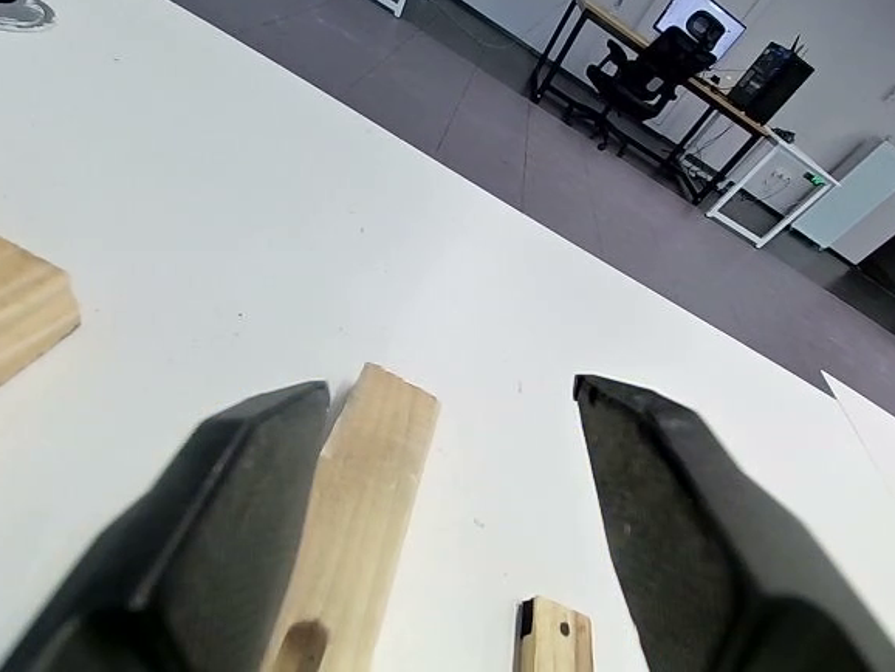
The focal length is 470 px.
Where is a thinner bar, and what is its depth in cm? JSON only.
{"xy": [553, 635], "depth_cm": 15.2}
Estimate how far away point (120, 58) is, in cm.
26.2
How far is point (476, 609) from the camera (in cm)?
16.1
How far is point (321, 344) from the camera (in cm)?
20.6
